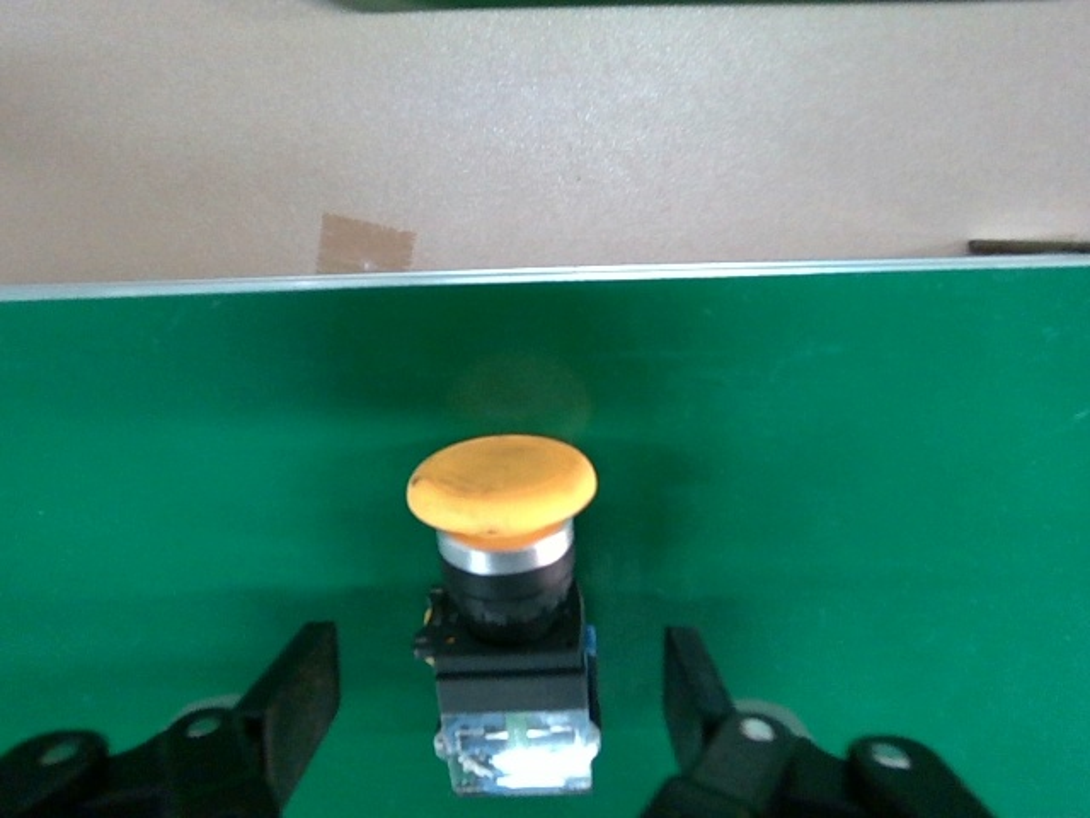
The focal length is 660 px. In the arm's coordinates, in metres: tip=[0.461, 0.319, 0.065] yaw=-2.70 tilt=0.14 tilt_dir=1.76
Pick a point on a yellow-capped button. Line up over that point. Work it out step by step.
Yellow-capped button: at (503, 513)
Going straight down, the gripper lands at: (505, 652)
Error right in the image ≈ 0.003 m
Error up in the image ≈ 0.048 m
Image right, in the arm's axes = (cos(yaw), sin(yaw)) = (cos(-2.70), sin(-2.70)) = (-0.904, -0.427)
Image up, in the arm's axes = (-sin(yaw), cos(yaw)) = (0.427, -0.904)
Move = error right × image right + error up × image up = 0.003 × (-0.904, -0.427) + 0.048 × (0.427, -0.904) = (0.018, -0.045) m
Target = tip + move = (0.461, 0.319) + (0.018, -0.045) = (0.479, 0.274) m
Distance to move = √(0.018² + (-0.045)²) = 0.048 m
Lined up to begin with (within 0.02 m)? 0.048 ≥ 0.02, so no
